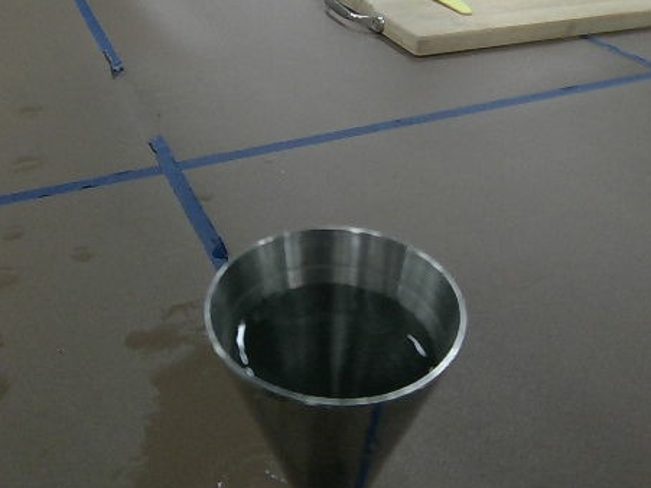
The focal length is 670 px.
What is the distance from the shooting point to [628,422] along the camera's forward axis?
0.253 meters

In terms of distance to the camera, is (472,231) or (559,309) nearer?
(559,309)

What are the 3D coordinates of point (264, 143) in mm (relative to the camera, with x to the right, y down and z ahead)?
(-38, -63, 421)

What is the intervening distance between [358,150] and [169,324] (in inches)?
7.10

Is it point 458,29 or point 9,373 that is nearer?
point 9,373

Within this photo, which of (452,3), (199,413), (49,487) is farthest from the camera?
(452,3)

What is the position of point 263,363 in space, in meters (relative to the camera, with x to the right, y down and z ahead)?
(-0.013, 0.025, 0.142)

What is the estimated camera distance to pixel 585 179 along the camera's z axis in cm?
39.6

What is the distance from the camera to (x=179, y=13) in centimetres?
62.1

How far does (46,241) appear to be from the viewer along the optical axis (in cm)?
33.0

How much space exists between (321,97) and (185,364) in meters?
0.266

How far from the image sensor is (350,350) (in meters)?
0.147

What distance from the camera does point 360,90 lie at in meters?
0.491

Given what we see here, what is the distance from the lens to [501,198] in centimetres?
37.7

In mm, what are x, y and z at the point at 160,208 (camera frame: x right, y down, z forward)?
(-88, -19, 357)

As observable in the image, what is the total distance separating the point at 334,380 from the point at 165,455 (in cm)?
11.3

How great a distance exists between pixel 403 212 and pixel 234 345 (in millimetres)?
239

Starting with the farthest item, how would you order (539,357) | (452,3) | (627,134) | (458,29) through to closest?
(452,3) > (458,29) > (627,134) > (539,357)

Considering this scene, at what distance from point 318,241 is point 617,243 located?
0.823ft

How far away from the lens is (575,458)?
239mm

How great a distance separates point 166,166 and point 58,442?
194mm

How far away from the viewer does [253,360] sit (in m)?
0.140
